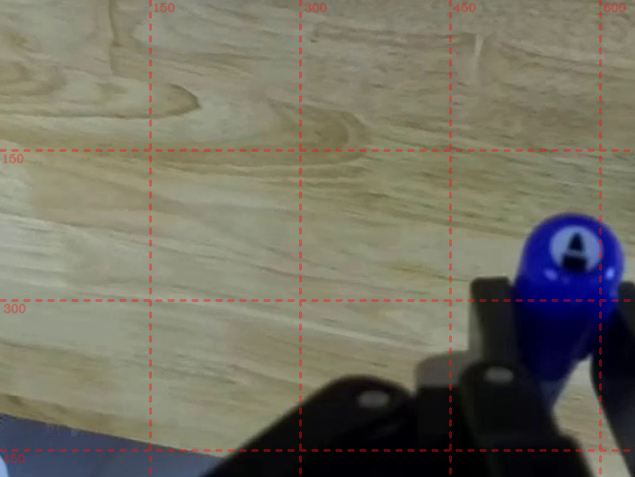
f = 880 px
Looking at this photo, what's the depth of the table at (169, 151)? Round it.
Roughly 51 cm from the viewpoint.

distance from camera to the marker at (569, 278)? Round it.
Approximately 14 cm.

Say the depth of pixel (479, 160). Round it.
That's 46 cm.

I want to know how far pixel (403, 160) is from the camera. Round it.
Depth: 47 cm.

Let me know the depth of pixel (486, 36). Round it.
Estimated at 43 cm.

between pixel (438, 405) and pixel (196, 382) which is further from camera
Farther: pixel (196, 382)

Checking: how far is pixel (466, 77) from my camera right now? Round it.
Roughly 44 cm.

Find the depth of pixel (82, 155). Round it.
It's roughly 53 cm from the lens.

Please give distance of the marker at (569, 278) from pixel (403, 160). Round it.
About 33 cm.

